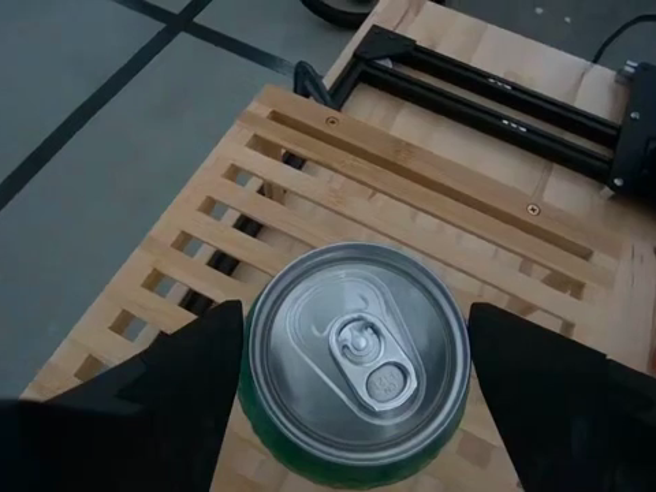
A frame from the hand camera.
i need the depth for the spot at (489,282)
~25 centimeters.
Is the camera more than 10 centimeters away from the spot at (126,335)? Return a boolean.
True
The spot at (49,304) is how far from the camera?
~121 centimeters.
Tell me which of the spot at (492,171) and the spot at (559,407) is more distant from the lens.
The spot at (492,171).
How far away from the viewer does the spot at (559,253) sit?
~26 centimeters.
